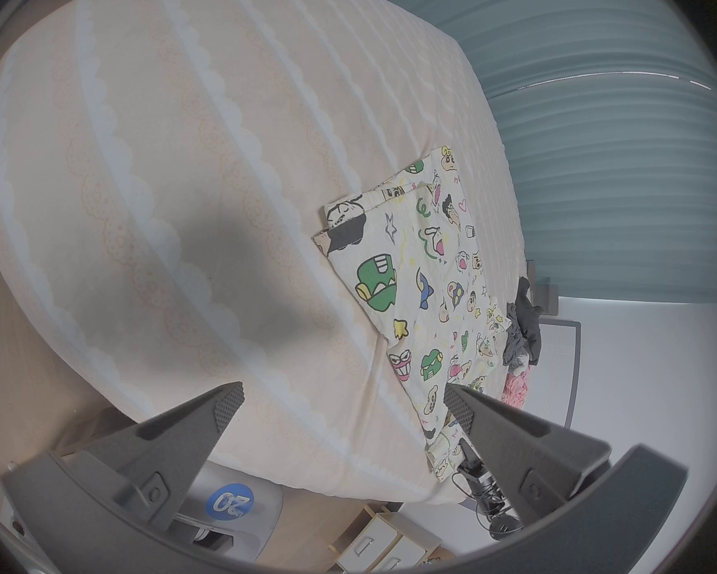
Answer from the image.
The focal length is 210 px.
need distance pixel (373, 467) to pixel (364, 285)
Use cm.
23.7 centimetres
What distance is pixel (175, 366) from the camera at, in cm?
9.4 centimetres
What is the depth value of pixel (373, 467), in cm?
22.3 centimetres
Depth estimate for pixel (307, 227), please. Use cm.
15.1 centimetres
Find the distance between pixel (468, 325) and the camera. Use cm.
39.7 centimetres
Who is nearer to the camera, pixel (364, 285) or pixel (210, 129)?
Pixel (210, 129)
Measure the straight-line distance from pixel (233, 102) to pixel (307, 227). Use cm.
10.8 centimetres
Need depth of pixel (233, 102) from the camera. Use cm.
10.3 centimetres
